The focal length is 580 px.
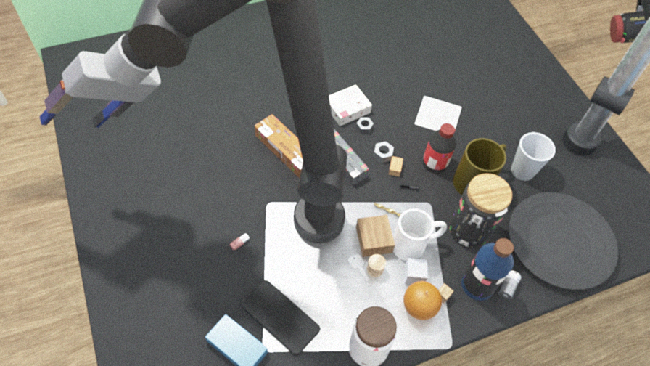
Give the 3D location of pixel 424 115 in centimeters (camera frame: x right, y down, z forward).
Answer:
(23.1, -15.7, 134.1)

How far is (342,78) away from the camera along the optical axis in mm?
1392

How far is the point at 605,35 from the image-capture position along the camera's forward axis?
2.544 meters

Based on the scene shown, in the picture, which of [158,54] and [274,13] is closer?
[274,13]

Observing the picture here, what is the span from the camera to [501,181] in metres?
1.072

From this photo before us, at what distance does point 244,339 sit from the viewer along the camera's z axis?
1.013 meters

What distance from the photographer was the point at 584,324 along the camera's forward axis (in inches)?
71.38

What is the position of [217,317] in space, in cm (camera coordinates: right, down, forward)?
(-19.6, 24.6, 105.7)

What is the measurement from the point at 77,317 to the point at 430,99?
1.222 m

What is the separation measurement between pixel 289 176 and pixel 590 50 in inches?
72.18

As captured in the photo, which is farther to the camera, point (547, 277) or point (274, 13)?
point (547, 277)

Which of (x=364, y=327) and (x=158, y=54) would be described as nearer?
(x=158, y=54)

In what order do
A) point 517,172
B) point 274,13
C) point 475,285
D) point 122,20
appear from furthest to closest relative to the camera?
point 122,20 → point 517,172 → point 475,285 → point 274,13

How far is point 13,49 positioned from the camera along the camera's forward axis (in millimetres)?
2316

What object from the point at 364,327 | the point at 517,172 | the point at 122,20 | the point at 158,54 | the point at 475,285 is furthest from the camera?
the point at 122,20

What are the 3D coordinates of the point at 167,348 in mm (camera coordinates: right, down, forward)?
(-279, 292, 1023)

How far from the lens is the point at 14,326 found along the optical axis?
1.718 meters

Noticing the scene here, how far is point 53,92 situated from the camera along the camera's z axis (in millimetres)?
894

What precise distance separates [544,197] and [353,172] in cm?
40.5

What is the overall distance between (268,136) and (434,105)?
0.405m

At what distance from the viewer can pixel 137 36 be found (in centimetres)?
77.5

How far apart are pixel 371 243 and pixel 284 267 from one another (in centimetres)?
17.6

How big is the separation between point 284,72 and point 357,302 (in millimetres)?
489
